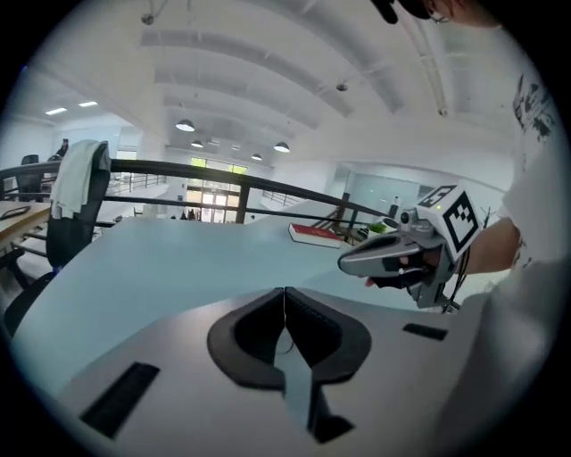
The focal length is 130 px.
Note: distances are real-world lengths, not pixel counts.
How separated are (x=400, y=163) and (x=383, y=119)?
147.3 centimetres

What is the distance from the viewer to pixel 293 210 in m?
2.969

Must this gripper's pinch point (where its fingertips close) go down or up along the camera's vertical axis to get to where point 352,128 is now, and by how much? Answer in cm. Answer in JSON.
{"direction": "up", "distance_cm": 315.0}

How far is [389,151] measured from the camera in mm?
2631

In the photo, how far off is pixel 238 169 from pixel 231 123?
2498mm

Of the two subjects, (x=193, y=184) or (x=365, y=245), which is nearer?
(x=365, y=245)

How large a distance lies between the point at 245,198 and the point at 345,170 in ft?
18.608

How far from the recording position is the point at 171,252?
337 mm

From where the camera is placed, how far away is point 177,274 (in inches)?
10.59

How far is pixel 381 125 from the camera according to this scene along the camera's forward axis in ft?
8.870

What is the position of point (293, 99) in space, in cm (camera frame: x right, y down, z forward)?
(28.8, -401.7, 339.0)

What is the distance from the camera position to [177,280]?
0.829 ft

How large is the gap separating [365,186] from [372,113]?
2.873 m

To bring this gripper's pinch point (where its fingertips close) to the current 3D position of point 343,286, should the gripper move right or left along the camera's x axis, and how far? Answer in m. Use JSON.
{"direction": "right", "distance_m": 0.182}

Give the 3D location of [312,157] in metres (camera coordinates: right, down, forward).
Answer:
(1.158, -2.702, 5.054)

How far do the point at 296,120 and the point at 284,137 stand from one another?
56.11 inches

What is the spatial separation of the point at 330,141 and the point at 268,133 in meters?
2.828

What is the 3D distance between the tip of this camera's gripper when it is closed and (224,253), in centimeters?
37.1

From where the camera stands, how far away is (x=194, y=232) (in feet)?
1.632

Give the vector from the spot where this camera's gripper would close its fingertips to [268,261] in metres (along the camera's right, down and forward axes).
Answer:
(-0.059, 0.075, 0.330)

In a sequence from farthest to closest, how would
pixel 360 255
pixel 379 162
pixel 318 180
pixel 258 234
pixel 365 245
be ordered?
1. pixel 318 180
2. pixel 379 162
3. pixel 258 234
4. pixel 365 245
5. pixel 360 255

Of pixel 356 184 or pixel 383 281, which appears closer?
pixel 383 281

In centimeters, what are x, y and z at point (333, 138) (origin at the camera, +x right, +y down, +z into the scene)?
(176.9, -307.7, 420.3)

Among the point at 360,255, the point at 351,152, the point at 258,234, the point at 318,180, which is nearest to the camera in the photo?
the point at 360,255

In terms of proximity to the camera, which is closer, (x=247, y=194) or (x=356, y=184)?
(x=247, y=194)

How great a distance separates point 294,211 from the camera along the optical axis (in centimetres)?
298.2

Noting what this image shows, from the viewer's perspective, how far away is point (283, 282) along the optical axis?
0.357m
